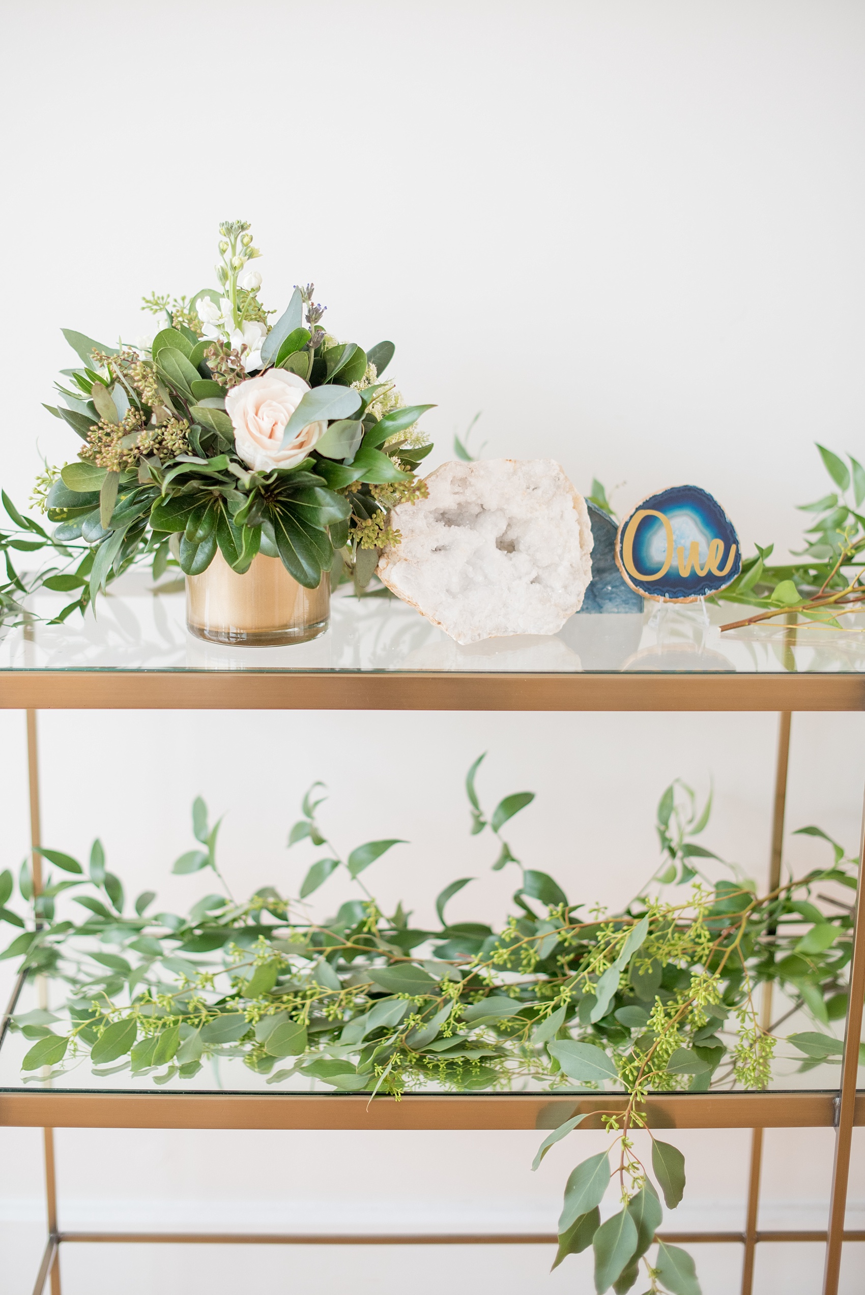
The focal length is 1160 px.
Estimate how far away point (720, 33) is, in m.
1.03
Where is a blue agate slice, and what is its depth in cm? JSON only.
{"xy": [679, 545], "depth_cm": 86.4}
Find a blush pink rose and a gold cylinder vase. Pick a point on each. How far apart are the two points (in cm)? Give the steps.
Blush pink rose: at (270, 420), depth ≈ 74.1 cm
Gold cylinder vase: at (256, 605), depth ≈ 83.2 cm
Offset across the image ≈ 11.7 cm
Depth offset = 83.2 - 74.1 = 9.1 cm
Distance = sqrt(offset across the image^2 + depth offset^2) = sqrt(11.7^2 + 9.1^2) = 14.8 cm
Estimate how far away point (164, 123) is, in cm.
103.2
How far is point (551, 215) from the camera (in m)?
1.05
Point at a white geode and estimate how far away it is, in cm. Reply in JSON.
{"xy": [492, 549], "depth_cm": 86.0}
